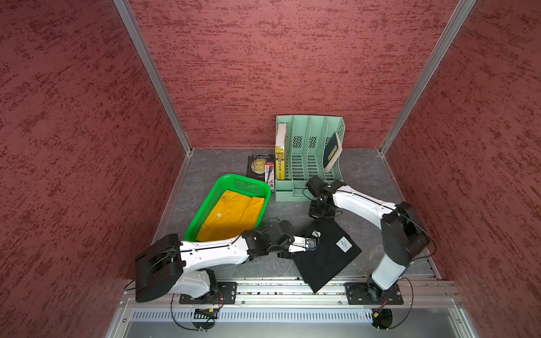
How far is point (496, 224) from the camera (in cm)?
62.8
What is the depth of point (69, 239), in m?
0.554
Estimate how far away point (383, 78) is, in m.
0.932
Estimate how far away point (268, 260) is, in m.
0.837
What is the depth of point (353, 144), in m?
1.259
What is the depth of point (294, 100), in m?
1.014
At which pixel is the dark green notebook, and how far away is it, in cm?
(332, 151), 104.2 cm
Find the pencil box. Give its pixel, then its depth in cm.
(269, 167), 109.3 cm
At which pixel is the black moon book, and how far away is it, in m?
(256, 162), 1.140 m
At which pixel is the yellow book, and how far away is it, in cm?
(280, 145), 87.1 cm
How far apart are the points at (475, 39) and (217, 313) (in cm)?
131.6
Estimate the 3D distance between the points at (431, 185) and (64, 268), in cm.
130.0
